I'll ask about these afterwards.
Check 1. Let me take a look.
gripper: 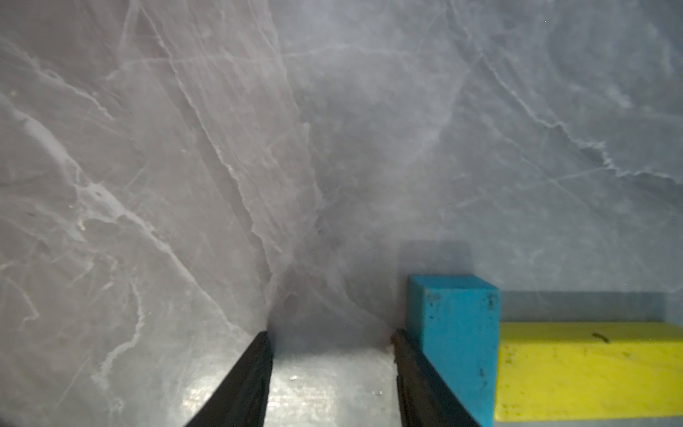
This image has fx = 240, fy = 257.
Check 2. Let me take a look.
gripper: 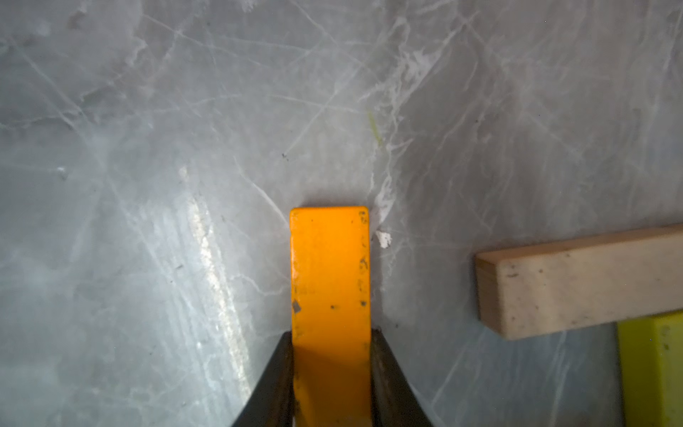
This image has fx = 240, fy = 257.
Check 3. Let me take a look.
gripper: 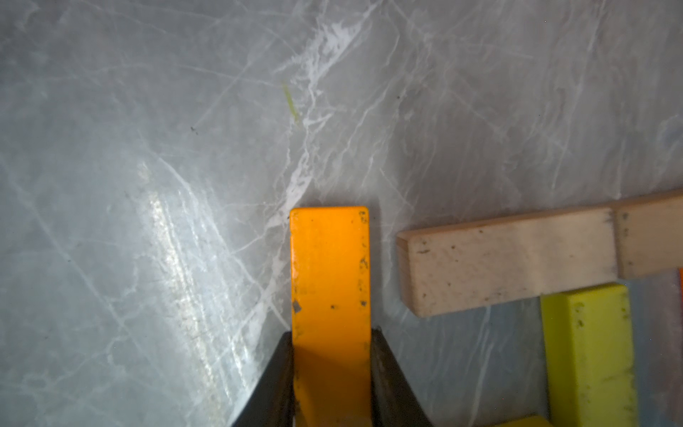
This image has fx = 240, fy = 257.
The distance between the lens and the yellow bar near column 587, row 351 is 10 centimetres.
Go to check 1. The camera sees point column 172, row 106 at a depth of 9 centimetres.
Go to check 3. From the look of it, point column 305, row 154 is 10 centimetres from the camera.
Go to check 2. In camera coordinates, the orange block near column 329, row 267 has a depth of 9 centimetres.
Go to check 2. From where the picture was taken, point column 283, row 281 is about 10 centimetres away.
